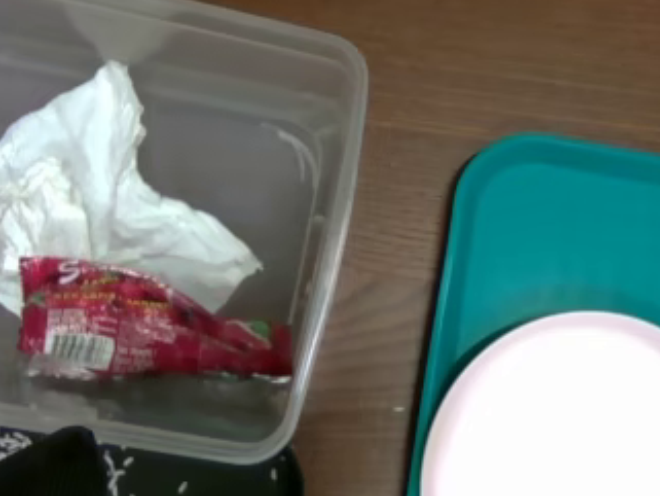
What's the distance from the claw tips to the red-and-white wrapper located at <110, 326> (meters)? 0.279 m
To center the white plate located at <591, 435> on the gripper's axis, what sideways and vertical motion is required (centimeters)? 9.3 cm to the right, then 19.5 cm down
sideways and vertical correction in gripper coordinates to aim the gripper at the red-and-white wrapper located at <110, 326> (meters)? 0.155 m to the left, then 0.115 m down
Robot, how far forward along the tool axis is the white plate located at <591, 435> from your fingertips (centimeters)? 21.3 cm
